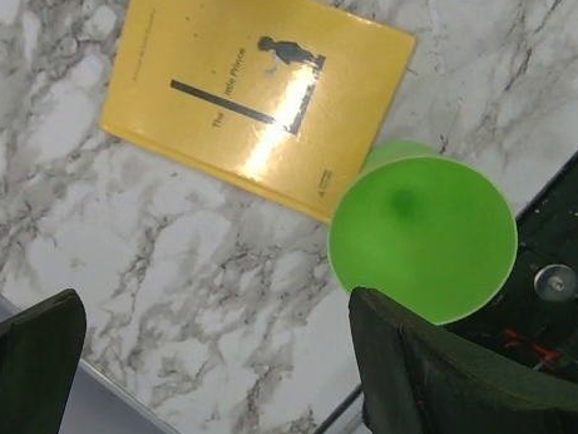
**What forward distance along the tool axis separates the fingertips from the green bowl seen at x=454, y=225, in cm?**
9.6 centimeters

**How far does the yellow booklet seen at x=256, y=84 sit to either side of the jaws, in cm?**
2.2 centimeters to the right

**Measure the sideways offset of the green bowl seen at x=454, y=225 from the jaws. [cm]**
12.6 centimeters to the right

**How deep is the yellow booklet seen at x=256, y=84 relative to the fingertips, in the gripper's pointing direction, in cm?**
24.9 centimeters

